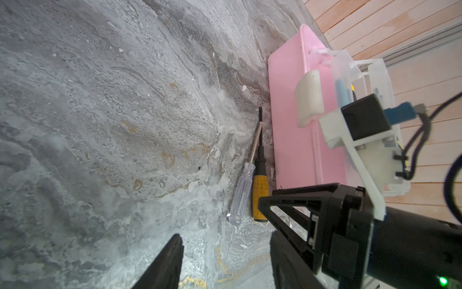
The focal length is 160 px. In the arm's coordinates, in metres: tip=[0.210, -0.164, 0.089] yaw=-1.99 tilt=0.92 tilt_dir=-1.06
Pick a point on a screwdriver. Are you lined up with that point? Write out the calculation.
Screwdriver: pixel (244, 184)
Where the gripper would land, going straight down: (172, 222)
Offset right in the picture ≈ 0.091 m
Offset up in the picture ≈ 0.034 m
Picture right, in the arm's axes = (cos(yaw), sin(yaw)) = (cos(-1.99), sin(-1.99)) = (-0.407, -0.913)
Picture up, in the arm's axes = (-sin(yaw), cos(yaw)) = (0.913, -0.407)
Move = offset right × picture right + offset up × picture up = 0.091 × (-0.407, -0.913) + 0.034 × (0.913, -0.407) = (-0.006, -0.097) m
Goal = tip + move = (0.210, -0.164) + (-0.006, -0.097) = (0.204, -0.261) m
Distance to move = √((-0.006)² + (-0.097)²) = 0.097 m
Lined up (within 0.02 m)? 0.097 ≥ 0.02, so no
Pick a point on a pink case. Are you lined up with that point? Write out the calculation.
Pink case: pixel (291, 61)
Where the gripper would land, going straight down: (172, 222)
Offset right in the picture ≈ 0.153 m
Offset up in the picture ≈ 0.208 m
Picture right, in the arm's axes = (cos(yaw), sin(yaw)) = (cos(-1.99), sin(-1.99)) = (-0.407, -0.913)
Picture up, in the arm's axes = (-sin(yaw), cos(yaw)) = (0.913, -0.407)
Move = offset right × picture right + offset up × picture up = 0.153 × (-0.407, -0.913) + 0.208 × (0.913, -0.407) = (0.128, -0.224) m
Goal = tip + move = (0.210, -0.164) + (0.128, -0.224) = (0.338, -0.388) m
Distance to move = √(0.128² + (-0.224)²) = 0.258 m
Lined up (within 0.02 m)? 0.258 ≥ 0.02, so no
